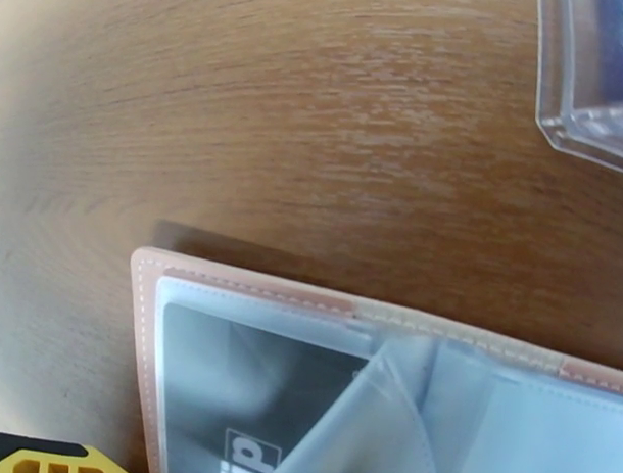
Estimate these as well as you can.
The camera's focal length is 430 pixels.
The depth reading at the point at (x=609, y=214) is 2.5 inches.
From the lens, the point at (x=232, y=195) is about 3.9 inches away.
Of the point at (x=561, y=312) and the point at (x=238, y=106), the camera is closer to the point at (x=561, y=312).
